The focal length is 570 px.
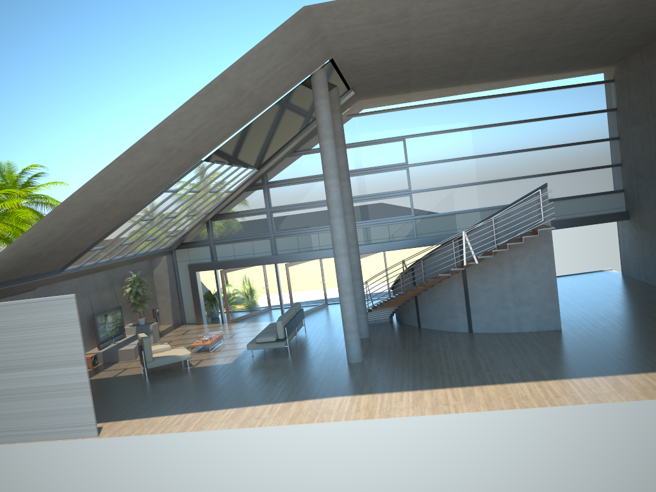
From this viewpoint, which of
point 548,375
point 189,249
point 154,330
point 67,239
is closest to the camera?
point 548,375

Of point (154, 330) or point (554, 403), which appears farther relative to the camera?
point (154, 330)

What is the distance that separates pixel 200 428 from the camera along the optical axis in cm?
1052

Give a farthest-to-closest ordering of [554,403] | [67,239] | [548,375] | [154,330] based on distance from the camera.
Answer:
[154,330]
[67,239]
[548,375]
[554,403]

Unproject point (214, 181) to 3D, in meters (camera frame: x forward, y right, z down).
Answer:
(16.22, -3.23, -1.84)

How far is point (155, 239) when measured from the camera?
58.9 feet

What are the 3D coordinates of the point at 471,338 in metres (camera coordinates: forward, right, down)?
(14.31, 3.61, 2.33)

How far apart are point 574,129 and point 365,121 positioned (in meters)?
7.07

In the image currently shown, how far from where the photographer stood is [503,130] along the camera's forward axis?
19141 mm

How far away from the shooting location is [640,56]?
55.1 feet

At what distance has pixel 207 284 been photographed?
33953 millimetres

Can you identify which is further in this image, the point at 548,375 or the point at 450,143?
the point at 450,143

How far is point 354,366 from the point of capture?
13.2 metres

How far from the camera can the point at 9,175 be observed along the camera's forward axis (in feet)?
79.1

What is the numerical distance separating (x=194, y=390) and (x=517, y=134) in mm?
13315

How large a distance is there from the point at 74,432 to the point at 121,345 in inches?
265

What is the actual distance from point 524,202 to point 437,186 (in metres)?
6.68

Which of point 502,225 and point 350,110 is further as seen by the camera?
point 350,110

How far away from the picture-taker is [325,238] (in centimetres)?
1978

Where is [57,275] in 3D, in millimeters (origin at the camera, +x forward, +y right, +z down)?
(14189, -6744, 728)

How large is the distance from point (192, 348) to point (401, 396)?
798 cm

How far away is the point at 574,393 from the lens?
9879 mm

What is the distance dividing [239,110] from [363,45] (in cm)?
304
